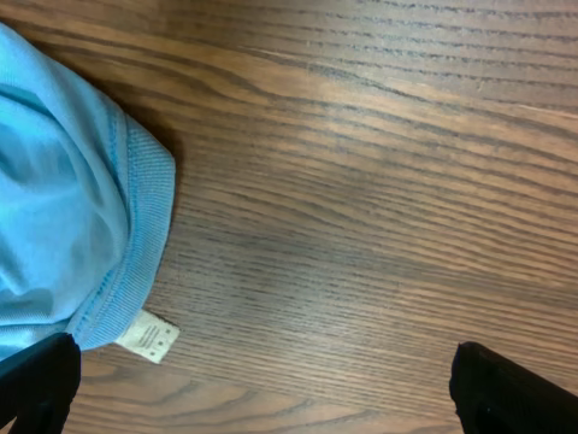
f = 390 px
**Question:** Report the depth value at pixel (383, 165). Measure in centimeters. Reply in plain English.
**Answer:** From the lens, pixel (383, 165) is about 16.4 cm away.

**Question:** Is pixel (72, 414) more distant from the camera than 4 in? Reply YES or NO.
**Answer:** YES

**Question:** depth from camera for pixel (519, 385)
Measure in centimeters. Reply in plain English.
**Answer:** The estimated depth of pixel (519, 385) from the camera is 7.4 cm.

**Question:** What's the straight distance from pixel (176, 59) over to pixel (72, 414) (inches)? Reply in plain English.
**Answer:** Taking depth into account, pixel (176, 59) and pixel (72, 414) are 7.9 in apart.

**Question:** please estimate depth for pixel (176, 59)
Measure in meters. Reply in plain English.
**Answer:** In this image, the depth of pixel (176, 59) is roughly 0.148 m.

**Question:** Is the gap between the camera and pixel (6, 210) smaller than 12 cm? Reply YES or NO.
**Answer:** NO

